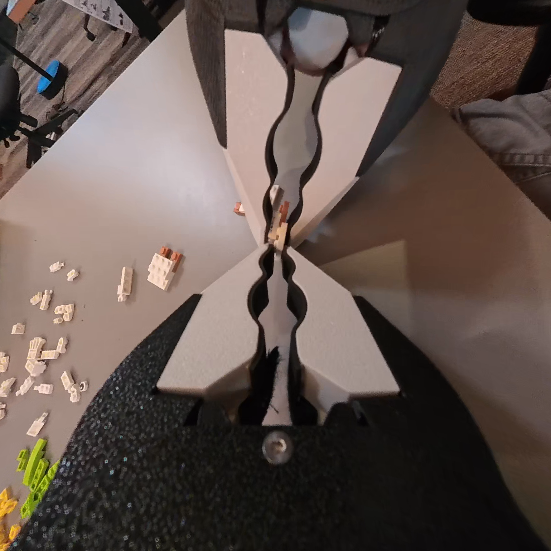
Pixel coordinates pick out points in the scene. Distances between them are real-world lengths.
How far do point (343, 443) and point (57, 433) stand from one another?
29.0 centimetres

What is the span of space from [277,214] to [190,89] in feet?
0.706

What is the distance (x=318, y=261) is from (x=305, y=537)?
5.03 inches

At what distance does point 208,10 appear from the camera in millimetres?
86

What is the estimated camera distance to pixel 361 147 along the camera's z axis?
0.108 metres

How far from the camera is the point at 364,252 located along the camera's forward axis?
0.144m

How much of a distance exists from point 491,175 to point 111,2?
2.741 m

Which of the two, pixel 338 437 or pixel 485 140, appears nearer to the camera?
pixel 338 437

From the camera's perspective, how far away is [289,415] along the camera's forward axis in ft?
0.465

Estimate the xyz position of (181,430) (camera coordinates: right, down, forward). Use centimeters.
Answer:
(-1.9, 3.2, 5.3)

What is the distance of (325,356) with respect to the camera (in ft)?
0.239

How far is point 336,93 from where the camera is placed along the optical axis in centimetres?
9.7

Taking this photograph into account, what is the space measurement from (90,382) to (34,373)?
7.9 cm

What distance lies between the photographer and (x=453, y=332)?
11.8cm

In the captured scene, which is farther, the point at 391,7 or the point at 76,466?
the point at 391,7

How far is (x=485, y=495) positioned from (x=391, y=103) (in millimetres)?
119

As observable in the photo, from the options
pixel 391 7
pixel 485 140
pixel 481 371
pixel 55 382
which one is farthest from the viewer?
pixel 55 382

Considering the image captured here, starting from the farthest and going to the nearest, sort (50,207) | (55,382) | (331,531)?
(50,207)
(55,382)
(331,531)

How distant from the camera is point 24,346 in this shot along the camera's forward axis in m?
0.283

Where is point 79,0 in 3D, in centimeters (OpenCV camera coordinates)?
(-130.0, -183.5, 165.6)

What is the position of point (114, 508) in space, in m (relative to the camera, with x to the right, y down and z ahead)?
(-0.027, 0.039, 0.042)

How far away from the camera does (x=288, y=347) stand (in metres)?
0.151
